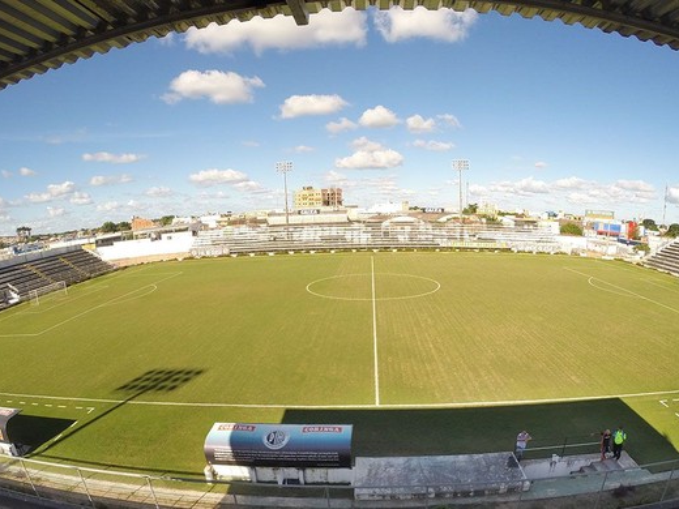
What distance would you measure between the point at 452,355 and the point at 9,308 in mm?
45351

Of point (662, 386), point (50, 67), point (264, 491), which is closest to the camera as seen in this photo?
point (50, 67)

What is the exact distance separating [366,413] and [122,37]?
15.8 meters

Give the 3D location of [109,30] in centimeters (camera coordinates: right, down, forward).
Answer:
(-324, -319, 588)

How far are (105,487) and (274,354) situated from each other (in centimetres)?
1171

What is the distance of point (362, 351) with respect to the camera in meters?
24.3

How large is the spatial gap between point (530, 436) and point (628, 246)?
232 feet

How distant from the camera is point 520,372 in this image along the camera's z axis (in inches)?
787

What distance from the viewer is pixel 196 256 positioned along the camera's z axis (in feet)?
249

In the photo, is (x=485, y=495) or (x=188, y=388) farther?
(x=188, y=388)

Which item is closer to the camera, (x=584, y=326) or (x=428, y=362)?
(x=428, y=362)

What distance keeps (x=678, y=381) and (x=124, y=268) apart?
231ft

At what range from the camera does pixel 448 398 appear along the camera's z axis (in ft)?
58.6

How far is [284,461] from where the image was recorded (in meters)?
12.4

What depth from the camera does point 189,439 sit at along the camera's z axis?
53.6 feet

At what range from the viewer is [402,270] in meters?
51.6

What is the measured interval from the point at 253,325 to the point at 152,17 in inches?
1055

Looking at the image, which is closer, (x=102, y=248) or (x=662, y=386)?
(x=662, y=386)

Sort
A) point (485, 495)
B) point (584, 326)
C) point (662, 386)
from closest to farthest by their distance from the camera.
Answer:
point (485, 495) < point (662, 386) < point (584, 326)

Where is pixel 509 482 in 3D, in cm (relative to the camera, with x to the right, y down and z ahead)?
(484, 645, 1038)

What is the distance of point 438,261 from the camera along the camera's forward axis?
58819 millimetres

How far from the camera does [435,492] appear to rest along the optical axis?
10829 millimetres

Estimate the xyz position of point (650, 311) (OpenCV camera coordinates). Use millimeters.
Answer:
(27061, 4963, 30549)
